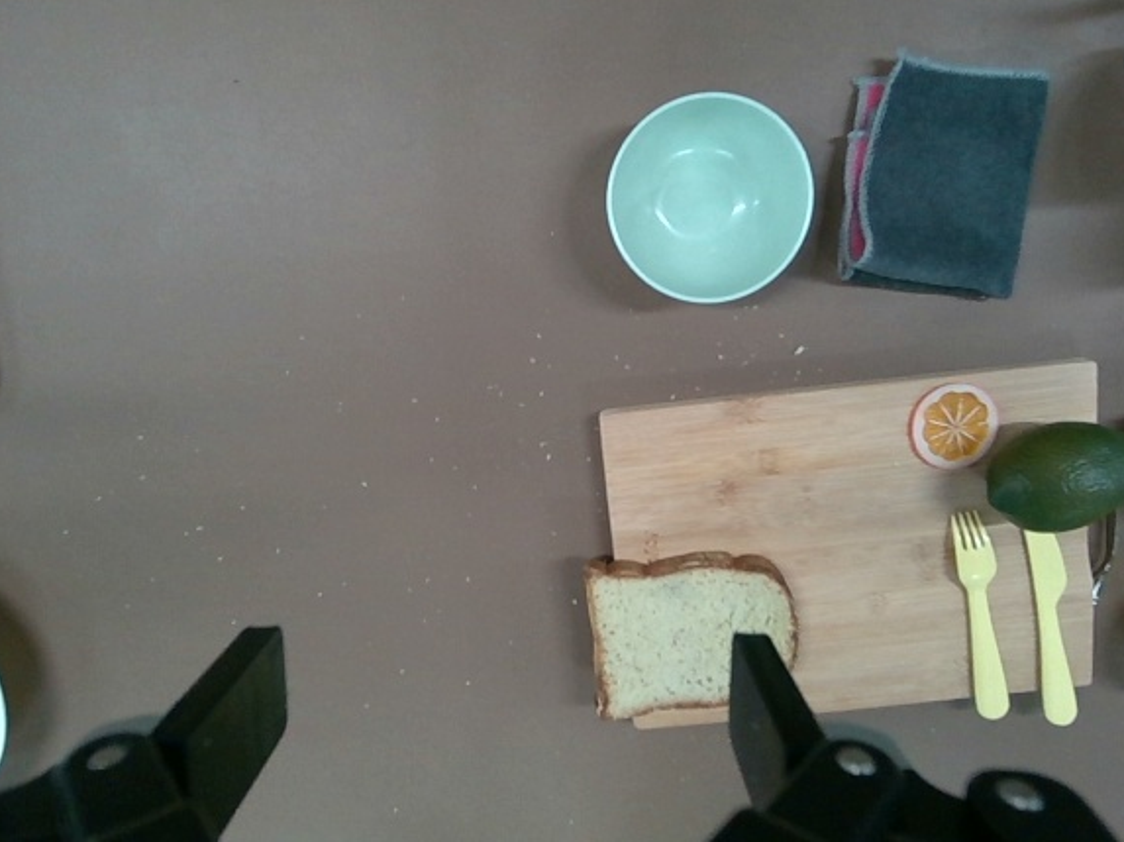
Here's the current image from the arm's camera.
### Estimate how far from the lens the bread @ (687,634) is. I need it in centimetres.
51.8 cm.

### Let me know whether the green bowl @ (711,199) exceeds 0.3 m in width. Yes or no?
No.

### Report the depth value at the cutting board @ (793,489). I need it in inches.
20.3 in, roughly.

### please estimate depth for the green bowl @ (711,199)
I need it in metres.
I'd estimate 0.477 m.

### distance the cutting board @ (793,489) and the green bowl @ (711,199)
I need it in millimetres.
Straight line: 202 mm.

